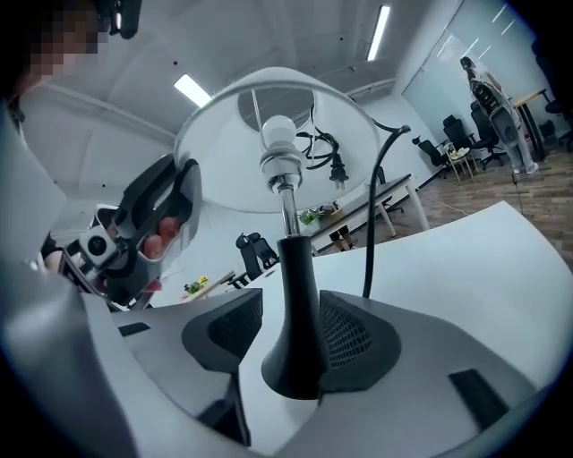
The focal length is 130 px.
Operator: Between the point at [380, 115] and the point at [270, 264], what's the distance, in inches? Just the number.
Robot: 182
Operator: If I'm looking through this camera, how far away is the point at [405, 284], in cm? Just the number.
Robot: 15
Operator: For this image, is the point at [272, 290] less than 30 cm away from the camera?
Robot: no
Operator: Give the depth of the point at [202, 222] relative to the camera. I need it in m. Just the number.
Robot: 3.78
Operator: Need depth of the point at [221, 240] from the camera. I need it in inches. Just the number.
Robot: 143
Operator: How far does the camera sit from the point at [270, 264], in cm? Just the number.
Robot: 265
